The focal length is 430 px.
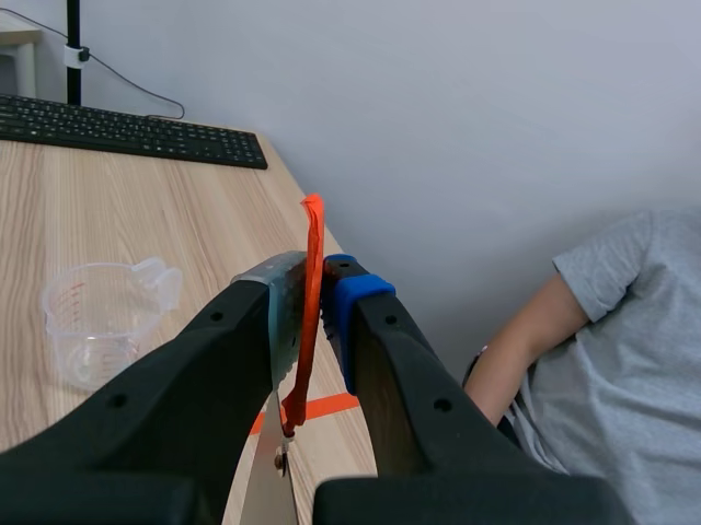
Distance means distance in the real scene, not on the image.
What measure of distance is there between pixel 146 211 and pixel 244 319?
58.6 centimetres

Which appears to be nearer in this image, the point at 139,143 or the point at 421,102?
the point at 139,143

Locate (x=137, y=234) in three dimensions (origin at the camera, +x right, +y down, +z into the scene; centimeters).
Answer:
(-28.8, -3.3, 55.9)

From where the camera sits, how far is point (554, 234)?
0.89 meters

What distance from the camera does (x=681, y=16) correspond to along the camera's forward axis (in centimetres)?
66.7

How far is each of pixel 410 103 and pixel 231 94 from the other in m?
0.38

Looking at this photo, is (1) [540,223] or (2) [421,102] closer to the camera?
(2) [421,102]

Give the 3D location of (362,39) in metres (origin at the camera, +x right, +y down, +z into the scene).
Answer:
(0.009, -0.409, 0.790)

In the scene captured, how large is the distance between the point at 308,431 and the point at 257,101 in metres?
0.70

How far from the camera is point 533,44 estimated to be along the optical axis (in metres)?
0.73

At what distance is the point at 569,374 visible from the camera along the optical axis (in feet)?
2.28

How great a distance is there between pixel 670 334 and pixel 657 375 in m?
0.06

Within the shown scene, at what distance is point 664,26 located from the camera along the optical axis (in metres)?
0.68

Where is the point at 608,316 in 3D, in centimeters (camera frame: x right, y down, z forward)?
(41.0, 9.3, 69.3)

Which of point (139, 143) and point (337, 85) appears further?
point (337, 85)

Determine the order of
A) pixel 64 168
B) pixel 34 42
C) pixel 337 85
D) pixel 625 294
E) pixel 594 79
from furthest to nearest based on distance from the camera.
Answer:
pixel 34 42, pixel 337 85, pixel 594 79, pixel 625 294, pixel 64 168

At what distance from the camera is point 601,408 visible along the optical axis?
632 millimetres

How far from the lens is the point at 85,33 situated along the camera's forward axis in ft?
2.95

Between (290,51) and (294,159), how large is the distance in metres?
0.21

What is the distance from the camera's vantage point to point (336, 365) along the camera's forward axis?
1.676ft

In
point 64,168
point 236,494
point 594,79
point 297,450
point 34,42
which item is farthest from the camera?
point 34,42

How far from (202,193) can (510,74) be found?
574 mm

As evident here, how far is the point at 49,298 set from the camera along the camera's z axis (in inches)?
13.58
